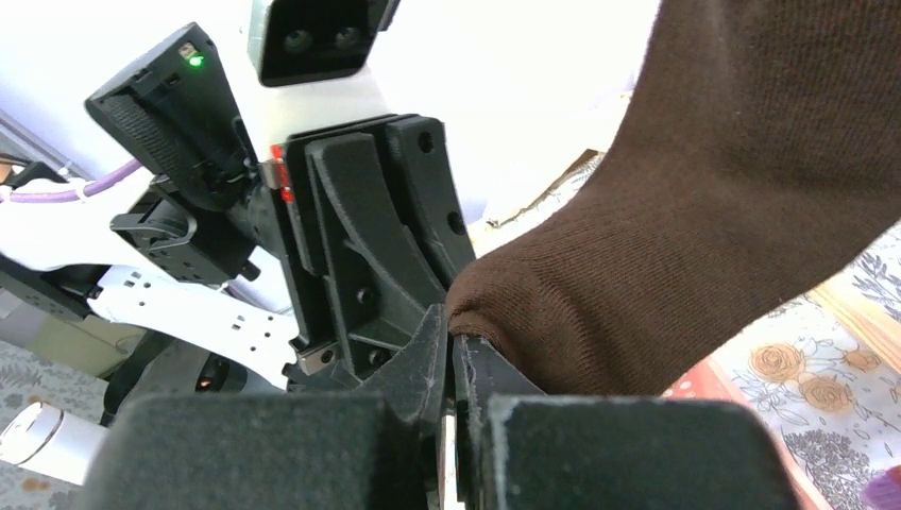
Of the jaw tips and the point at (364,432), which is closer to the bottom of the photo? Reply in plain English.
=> The point at (364,432) is closer to the bottom edge than the jaw tips.
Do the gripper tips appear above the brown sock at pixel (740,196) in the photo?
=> No.
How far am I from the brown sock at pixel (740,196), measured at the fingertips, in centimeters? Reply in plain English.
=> Distance from the claw tips to the brown sock at pixel (740,196) is estimated at 9 centimeters.
